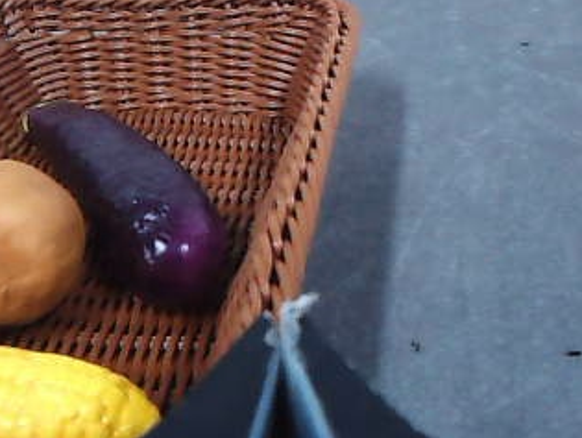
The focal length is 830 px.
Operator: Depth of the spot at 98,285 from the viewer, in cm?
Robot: 30.8 cm
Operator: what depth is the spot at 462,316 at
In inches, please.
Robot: 11.8 in
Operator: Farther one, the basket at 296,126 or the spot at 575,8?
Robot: the spot at 575,8
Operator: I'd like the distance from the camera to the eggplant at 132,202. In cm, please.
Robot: 28.0 cm
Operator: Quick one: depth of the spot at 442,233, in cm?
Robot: 33.8 cm
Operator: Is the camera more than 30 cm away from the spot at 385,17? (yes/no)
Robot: yes
